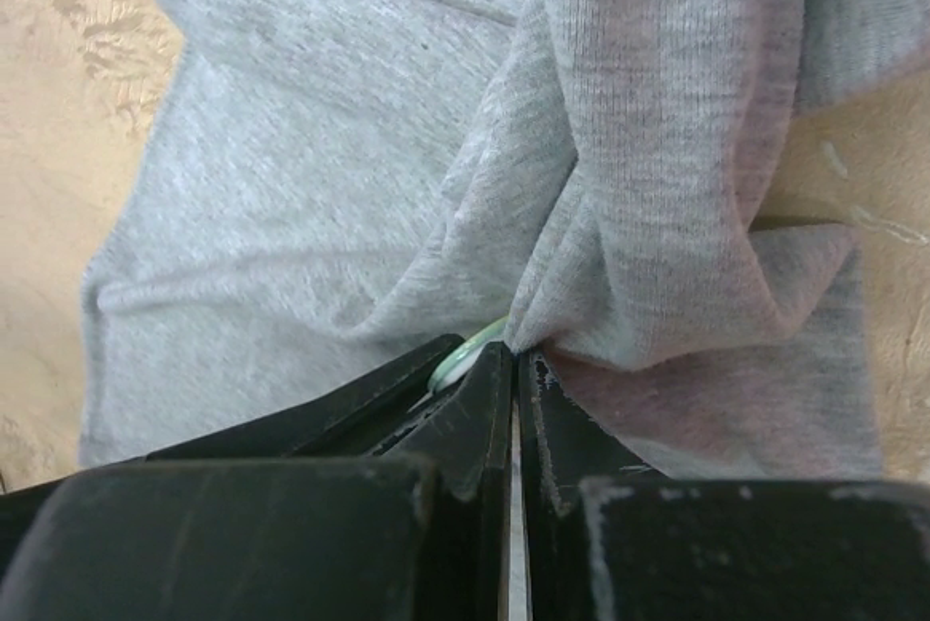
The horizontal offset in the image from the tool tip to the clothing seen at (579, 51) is 10 millimeters to the right.
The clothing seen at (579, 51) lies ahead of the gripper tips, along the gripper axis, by 8 millimeters.
